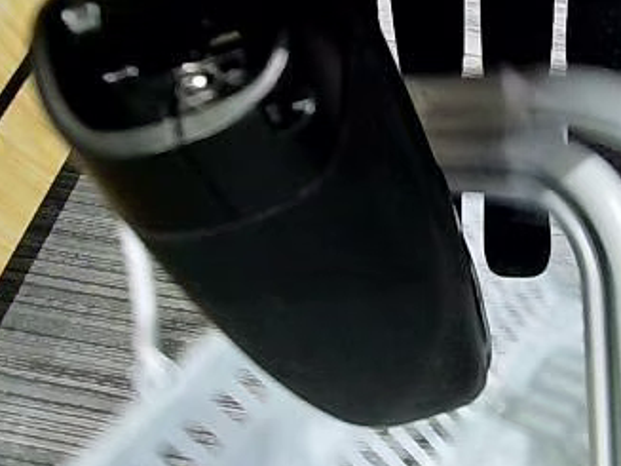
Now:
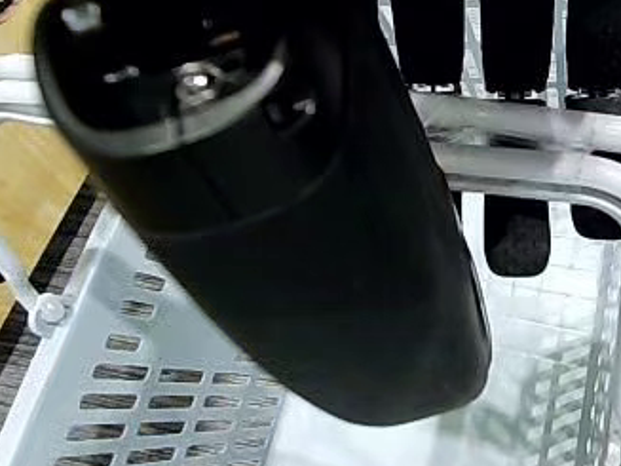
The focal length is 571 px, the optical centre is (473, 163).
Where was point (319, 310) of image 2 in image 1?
on the gripper
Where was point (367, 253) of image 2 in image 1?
on the gripper
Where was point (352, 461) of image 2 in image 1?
out of view
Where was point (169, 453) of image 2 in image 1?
out of view
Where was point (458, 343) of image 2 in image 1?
on the gripper
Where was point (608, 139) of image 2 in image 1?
moved
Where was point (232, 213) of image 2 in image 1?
on the gripper
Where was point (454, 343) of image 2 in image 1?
on the gripper
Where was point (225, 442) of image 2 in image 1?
out of view
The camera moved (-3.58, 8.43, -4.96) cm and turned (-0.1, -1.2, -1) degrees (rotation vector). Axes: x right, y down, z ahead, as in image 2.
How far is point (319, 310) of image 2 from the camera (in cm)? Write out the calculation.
In image 1: it moves with the camera, so can't triangulate
Depth by eye ~ 7.3 cm
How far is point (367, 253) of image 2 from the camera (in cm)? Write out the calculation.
In image 1: it moves with the camera, so can't triangulate
Depth by eye ~ 7.0 cm
